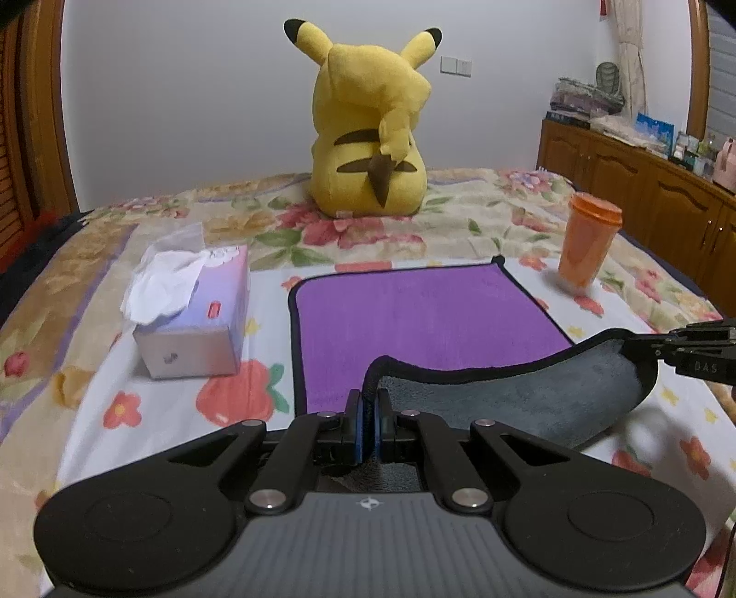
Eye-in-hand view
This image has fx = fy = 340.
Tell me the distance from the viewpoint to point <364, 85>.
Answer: 487 millimeters.
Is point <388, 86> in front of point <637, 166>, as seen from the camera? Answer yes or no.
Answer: Yes.
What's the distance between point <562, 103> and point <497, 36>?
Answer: 523 millimeters.
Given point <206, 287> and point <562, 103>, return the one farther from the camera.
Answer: Point <562, 103>.
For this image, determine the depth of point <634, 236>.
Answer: 1152 millimeters.
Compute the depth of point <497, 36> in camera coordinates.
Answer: 1224 millimeters.
